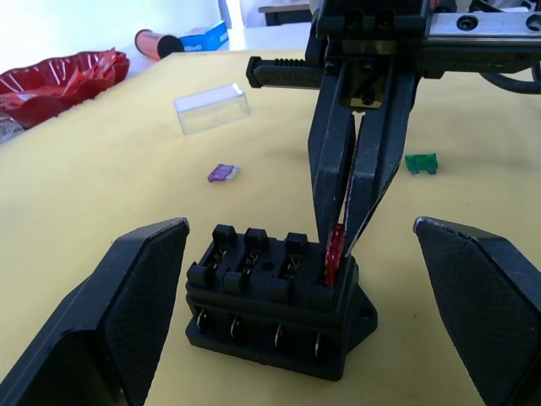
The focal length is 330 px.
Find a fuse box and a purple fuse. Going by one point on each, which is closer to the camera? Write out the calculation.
Fuse box: at (275, 297), depth ≈ 11.9 cm
Purple fuse: at (222, 172), depth ≈ 24.3 cm
Depths: 11.9 < 24.3
Closer: fuse box
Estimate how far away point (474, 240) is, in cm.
7.4
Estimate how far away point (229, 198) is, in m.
0.220
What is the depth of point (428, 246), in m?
0.094
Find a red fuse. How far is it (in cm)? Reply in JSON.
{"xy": [335, 246], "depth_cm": 12.0}
